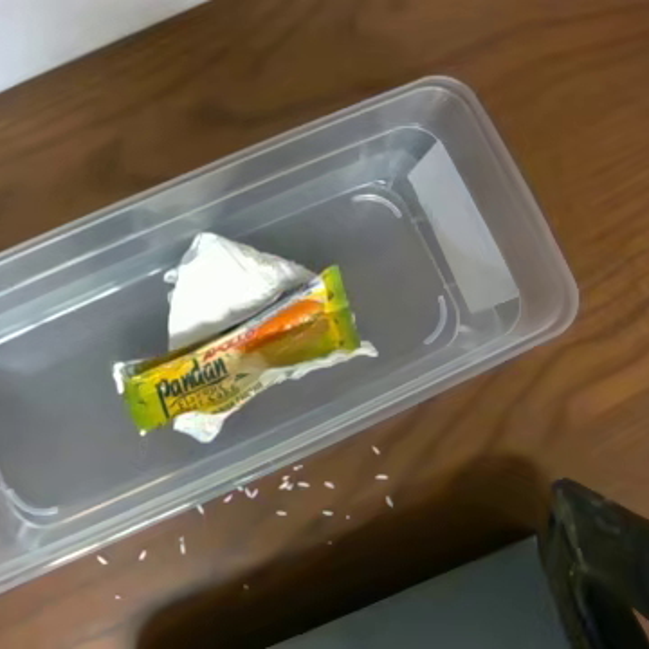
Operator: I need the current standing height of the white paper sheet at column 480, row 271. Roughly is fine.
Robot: 42 mm
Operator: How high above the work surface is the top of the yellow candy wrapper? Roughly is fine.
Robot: 48 mm
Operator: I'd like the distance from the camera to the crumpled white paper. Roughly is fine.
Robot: 312 mm
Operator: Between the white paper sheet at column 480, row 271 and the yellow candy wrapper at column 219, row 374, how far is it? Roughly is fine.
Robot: 162 mm
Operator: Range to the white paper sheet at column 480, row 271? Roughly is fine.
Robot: 336 mm
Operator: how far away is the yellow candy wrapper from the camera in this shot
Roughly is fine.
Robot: 310 mm
